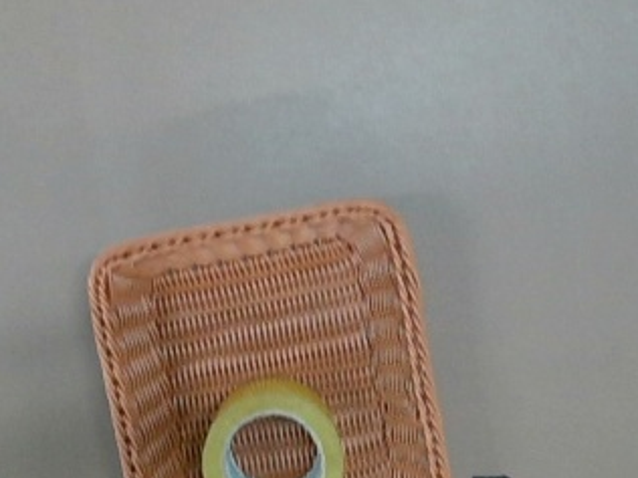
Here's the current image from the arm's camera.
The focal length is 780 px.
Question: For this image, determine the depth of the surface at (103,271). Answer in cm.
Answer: 59.1 cm

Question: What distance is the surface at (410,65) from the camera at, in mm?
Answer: 640 mm

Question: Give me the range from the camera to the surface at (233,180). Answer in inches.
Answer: 25.3 in

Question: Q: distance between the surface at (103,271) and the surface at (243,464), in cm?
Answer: 20.4 cm

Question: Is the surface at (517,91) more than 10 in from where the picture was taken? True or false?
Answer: True

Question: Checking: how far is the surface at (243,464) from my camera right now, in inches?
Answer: 25.9 in

